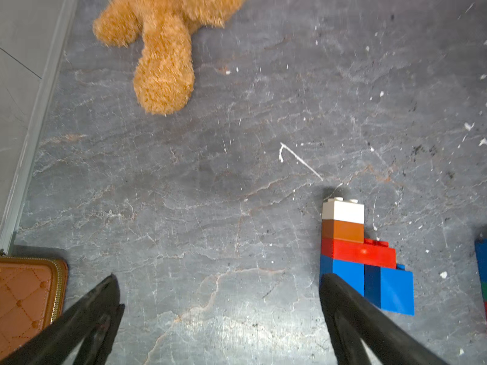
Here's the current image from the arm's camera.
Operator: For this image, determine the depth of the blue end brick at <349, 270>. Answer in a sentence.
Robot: It's 21 cm away.
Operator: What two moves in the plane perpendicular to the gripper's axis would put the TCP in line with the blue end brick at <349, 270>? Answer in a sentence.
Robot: Move the gripper 13 cm to the right and 9 cm down.
